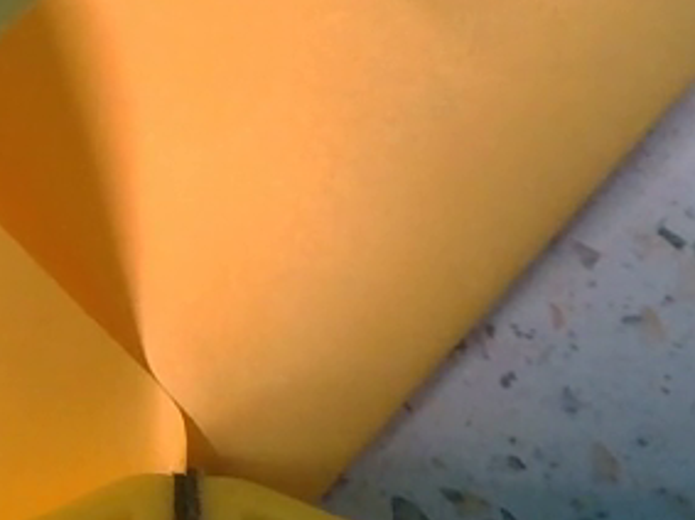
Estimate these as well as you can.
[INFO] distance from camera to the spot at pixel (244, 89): 0.088 m.
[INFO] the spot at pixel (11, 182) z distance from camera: 0.093 m.
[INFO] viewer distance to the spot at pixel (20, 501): 0.097 m.
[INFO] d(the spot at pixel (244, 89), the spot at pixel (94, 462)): 0.040 m.
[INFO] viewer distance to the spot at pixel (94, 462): 0.095 m.
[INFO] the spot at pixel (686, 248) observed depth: 0.088 m.
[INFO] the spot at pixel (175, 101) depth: 0.089 m.
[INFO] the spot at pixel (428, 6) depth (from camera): 0.085 m.
